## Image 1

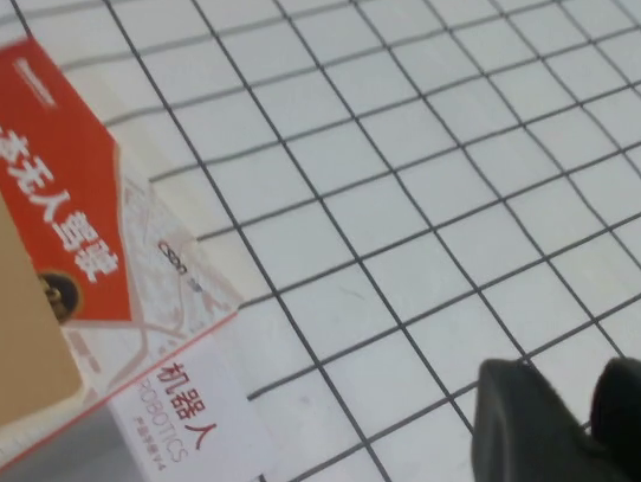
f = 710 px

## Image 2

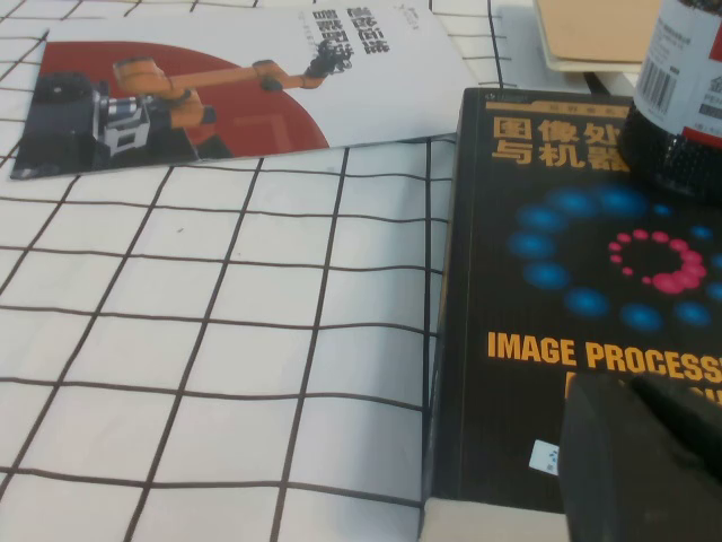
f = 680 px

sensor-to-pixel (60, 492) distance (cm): 24.4
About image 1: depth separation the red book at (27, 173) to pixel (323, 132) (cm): 7.9
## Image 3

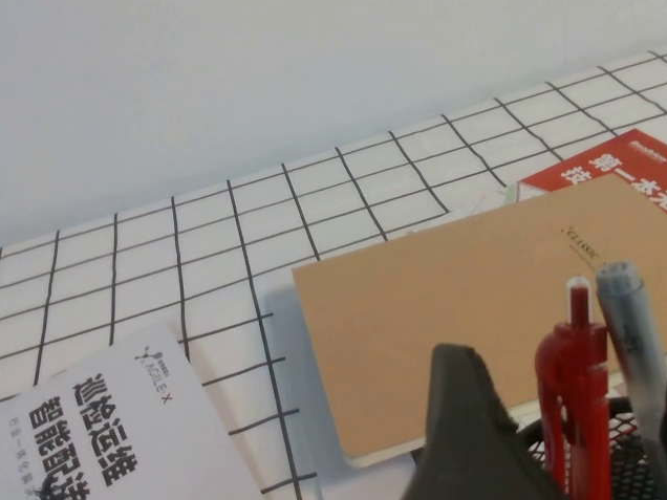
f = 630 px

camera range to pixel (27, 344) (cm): 42.1
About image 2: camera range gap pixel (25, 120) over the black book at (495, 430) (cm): 19.5
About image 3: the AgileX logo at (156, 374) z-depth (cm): 37.0
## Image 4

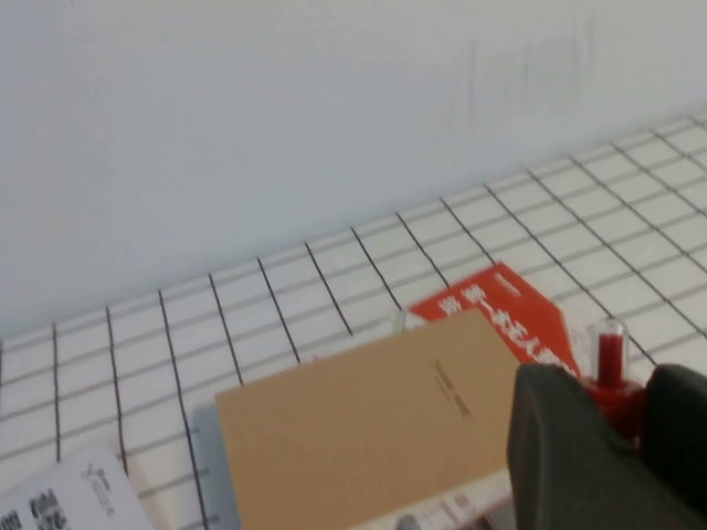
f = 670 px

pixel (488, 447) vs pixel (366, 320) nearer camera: pixel (488, 447)
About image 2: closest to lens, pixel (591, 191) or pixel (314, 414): pixel (314, 414)
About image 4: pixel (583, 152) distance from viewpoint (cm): 69.6
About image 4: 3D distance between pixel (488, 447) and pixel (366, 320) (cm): 16.9
